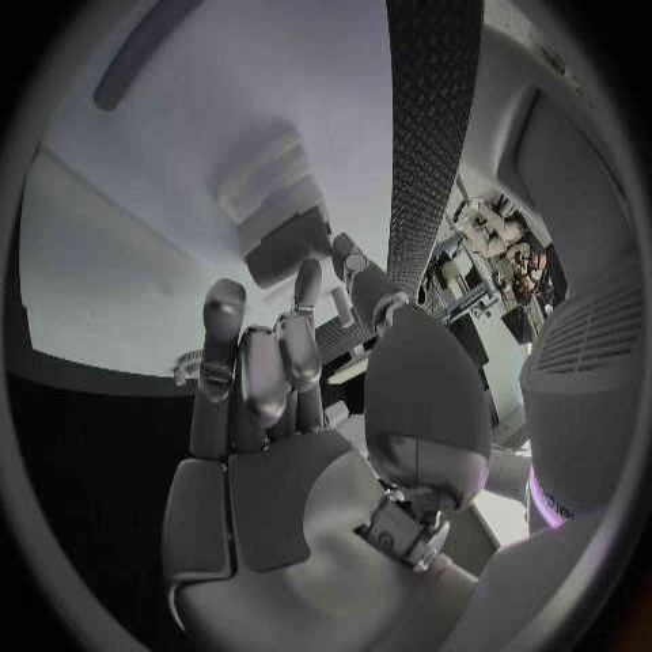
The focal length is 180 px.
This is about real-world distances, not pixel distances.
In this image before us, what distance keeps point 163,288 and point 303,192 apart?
0.442 feet

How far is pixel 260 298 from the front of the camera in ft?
0.65

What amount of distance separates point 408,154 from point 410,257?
0.19 m

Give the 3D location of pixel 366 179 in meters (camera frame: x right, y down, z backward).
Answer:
(0.036, -0.096, -0.131)

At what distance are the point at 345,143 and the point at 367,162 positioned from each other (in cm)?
2.6

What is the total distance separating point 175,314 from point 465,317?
1.42m

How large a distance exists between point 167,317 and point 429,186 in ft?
1.00

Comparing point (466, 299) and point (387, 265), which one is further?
point (466, 299)

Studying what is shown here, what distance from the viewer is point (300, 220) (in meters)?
0.11

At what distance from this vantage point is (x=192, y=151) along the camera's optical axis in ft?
0.22

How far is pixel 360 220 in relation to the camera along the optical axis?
0.17 metres

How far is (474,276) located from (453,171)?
1.37m

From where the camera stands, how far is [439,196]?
0.597ft

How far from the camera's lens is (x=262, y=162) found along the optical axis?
91 mm

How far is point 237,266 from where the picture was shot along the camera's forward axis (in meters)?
0.15

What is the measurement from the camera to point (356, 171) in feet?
0.40

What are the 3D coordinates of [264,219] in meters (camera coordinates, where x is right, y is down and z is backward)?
(-0.043, -0.063, -0.124)

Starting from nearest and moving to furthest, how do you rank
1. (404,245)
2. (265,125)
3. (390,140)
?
1. (265,125)
2. (390,140)
3. (404,245)

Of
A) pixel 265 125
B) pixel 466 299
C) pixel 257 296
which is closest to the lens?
pixel 265 125

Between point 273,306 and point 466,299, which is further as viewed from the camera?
point 466,299

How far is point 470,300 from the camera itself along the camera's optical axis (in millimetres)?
959

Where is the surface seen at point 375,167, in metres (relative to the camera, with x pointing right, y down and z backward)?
(0.043, -0.102, -0.124)
